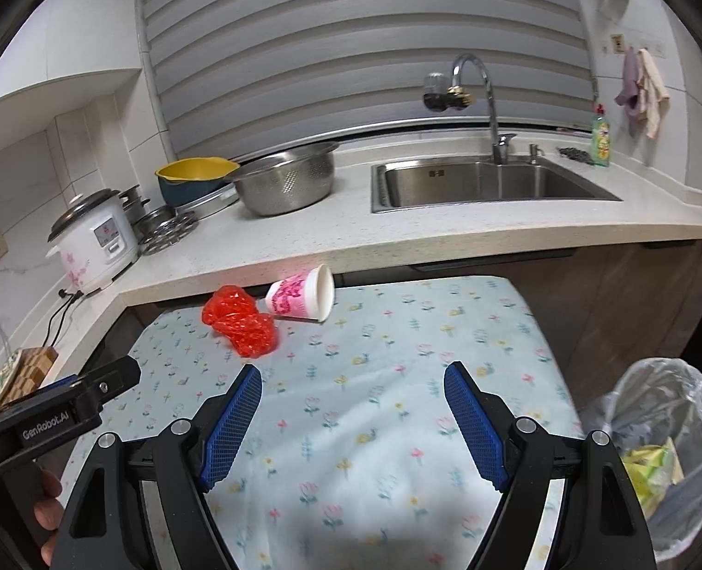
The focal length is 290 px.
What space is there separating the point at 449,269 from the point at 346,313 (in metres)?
0.165

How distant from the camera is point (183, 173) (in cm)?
81.5

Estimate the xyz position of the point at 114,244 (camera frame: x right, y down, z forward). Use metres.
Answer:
(-0.591, -0.107, 0.531)

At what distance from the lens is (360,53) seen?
2.248 ft

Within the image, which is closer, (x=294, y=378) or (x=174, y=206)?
(x=294, y=378)

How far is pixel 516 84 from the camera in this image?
0.678 metres

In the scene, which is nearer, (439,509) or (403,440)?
(439,509)

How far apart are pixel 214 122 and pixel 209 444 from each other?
3.557ft

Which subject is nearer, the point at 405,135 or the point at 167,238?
the point at 167,238

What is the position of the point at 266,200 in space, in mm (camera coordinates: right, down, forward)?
(-177, -179, 568)

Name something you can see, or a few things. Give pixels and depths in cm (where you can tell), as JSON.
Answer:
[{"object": "flower-print tablecloth", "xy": [374, 400], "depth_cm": 26.6}, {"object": "clear bag", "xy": [665, 451]}, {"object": "sink", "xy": [485, 183], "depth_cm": 76.9}, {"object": "crumpled red plastic bag", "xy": [241, 324], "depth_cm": 34.2}, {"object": "tipped pink-and-white paper cup", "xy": [301, 296], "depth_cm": 37.4}]

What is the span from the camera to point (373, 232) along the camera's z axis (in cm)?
42.1

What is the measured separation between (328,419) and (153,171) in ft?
3.796

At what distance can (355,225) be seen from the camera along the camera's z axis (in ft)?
1.500

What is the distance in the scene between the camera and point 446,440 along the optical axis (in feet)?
0.698

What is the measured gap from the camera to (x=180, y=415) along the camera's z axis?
11.35 inches

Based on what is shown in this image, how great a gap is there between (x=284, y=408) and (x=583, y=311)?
0.590 meters

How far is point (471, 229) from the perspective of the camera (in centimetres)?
38.0
